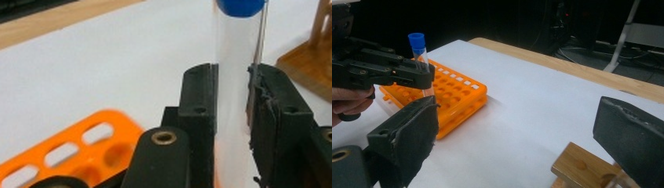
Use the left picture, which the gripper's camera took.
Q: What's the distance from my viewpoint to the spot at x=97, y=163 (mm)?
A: Its depth is about 170 millimeters.
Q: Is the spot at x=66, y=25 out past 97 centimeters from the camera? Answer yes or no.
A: no
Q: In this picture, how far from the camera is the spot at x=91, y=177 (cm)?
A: The camera is 16.6 centimeters from the spot at x=91, y=177.
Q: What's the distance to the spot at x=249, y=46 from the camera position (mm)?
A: It's 69 millimeters away.
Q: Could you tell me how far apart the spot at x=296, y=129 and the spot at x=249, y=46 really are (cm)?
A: 2.2 centimeters
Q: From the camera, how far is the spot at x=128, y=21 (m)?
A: It's about 0.381 meters away.
